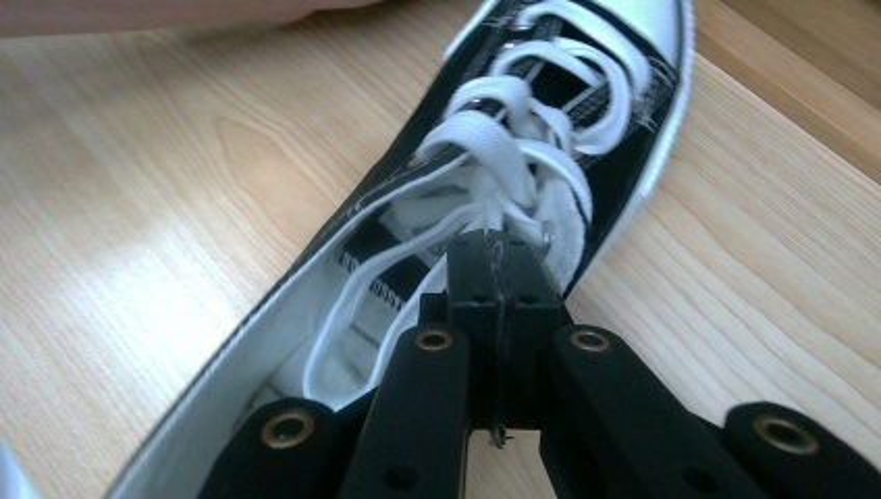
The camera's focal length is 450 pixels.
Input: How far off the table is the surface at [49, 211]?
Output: ~0.0 centimeters
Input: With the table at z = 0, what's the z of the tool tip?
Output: ~6.0 centimeters
